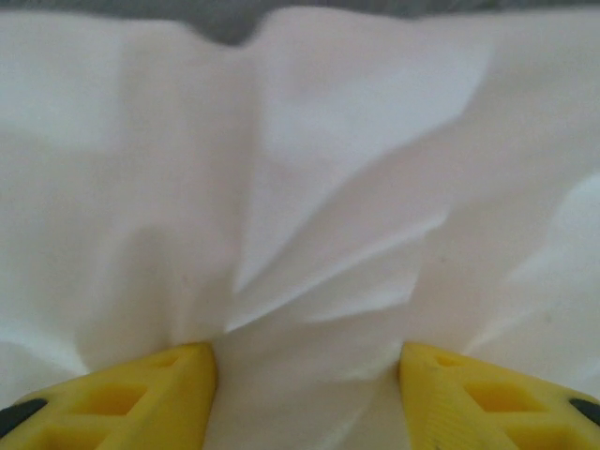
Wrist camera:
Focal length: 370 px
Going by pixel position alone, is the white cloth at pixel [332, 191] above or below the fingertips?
above
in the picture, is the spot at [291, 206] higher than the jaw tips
yes
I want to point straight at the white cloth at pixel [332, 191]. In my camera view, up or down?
up
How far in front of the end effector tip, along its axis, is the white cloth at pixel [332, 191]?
about 18mm
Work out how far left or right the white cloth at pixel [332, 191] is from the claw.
right by 7mm
